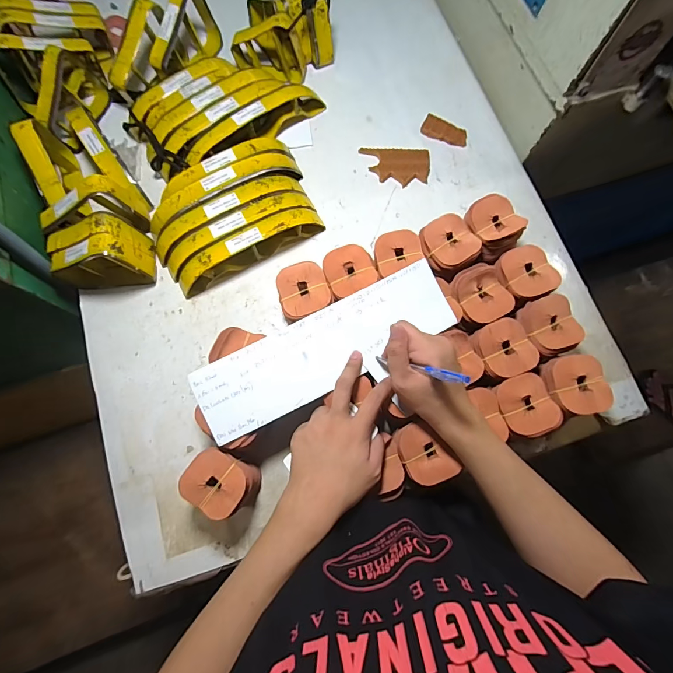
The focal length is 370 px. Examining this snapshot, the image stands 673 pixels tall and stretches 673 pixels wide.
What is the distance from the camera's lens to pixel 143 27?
560mm

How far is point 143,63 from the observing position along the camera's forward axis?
1.970 ft

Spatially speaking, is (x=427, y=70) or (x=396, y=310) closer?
(x=396, y=310)

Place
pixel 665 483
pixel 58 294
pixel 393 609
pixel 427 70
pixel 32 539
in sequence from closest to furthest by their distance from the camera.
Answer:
1. pixel 393 609
2. pixel 58 294
3. pixel 427 70
4. pixel 32 539
5. pixel 665 483

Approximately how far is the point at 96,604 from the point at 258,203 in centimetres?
129.6

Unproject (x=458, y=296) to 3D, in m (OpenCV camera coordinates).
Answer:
(0.157, -0.051, 0.480)

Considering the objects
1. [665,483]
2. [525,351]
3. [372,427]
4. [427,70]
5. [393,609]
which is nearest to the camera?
[393,609]

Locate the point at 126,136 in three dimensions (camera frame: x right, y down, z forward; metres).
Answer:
(-0.350, -0.333, 0.621)

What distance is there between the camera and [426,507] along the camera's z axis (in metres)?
0.392

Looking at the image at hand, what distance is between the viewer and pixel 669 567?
4.122ft

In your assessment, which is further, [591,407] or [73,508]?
[73,508]

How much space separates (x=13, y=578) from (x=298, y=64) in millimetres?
1552

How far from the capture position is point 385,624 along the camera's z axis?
0.256 meters

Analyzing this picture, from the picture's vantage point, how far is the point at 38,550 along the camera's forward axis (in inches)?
44.80

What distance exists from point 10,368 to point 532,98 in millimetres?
1259

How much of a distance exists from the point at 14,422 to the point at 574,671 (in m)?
1.301

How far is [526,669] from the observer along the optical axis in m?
0.207

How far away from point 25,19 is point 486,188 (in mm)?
740

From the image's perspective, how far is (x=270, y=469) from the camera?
50.5cm

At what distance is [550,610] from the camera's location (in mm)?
261

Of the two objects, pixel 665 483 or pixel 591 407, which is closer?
pixel 591 407

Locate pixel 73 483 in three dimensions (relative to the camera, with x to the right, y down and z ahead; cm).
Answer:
(-82.6, 46.1, 117.4)

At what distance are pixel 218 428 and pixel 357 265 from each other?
26.6cm
